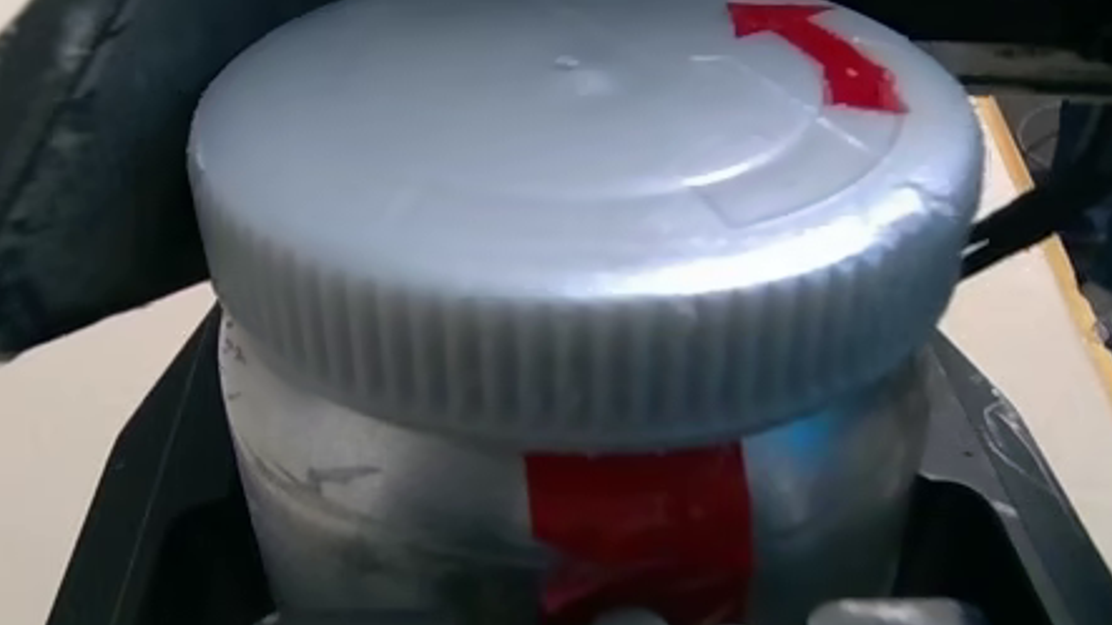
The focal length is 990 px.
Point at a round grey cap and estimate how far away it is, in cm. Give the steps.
Location: (576, 204)
Edges: (199, 207), (975, 207)
Apparent size = 975 - 199 = 776 px
True size ≈ 5.8 cm
Depth = focal length × true size / apparent size = 990 × 5.8 / 776 = 7.4 cm
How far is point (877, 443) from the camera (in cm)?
7.6
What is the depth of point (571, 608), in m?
0.072
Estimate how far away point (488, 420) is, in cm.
6.7
